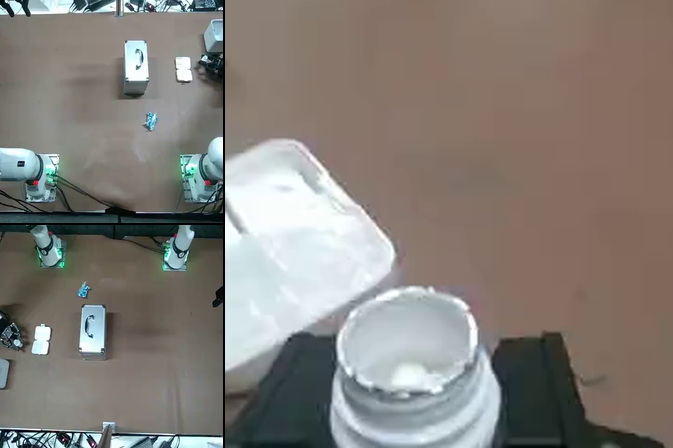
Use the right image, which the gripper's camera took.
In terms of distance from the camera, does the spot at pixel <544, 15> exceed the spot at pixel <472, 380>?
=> Yes.
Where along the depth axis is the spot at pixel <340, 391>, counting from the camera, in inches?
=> Approximately 4.8 inches.
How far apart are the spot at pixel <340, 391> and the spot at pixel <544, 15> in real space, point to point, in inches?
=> Approximately 14.9 inches.
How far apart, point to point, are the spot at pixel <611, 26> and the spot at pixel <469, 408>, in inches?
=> Approximately 14.2 inches.
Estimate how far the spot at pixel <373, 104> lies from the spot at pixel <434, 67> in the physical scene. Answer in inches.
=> Approximately 2.0 inches.
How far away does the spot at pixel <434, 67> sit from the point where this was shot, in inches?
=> Approximately 16.0 inches.
